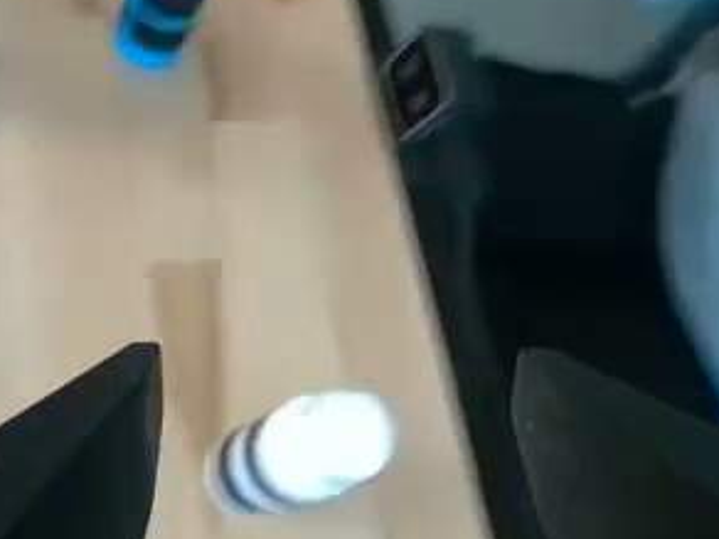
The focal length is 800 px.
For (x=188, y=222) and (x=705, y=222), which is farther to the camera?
(x=705, y=222)

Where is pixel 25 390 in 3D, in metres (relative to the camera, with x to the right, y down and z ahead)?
(-0.128, 0.046, 0.293)

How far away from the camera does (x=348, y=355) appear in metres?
0.363

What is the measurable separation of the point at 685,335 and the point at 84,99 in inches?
23.18

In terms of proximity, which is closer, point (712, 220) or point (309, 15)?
point (309, 15)

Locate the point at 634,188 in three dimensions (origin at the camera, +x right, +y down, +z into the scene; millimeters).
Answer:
(247, -74, 758)

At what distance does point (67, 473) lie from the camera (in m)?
0.069

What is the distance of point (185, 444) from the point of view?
1.032ft

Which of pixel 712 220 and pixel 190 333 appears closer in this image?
pixel 190 333

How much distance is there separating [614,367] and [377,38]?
402mm

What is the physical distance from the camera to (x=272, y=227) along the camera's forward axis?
36.7 centimetres

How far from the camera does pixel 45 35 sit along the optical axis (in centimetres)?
34.8

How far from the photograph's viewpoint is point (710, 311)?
691 millimetres

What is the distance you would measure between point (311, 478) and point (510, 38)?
142.1 centimetres

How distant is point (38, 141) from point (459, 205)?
0.197 metres

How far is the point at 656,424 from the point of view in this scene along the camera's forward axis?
83mm

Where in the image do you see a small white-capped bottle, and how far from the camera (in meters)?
(306, 451), 0.242 meters

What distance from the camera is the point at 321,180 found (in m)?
0.390
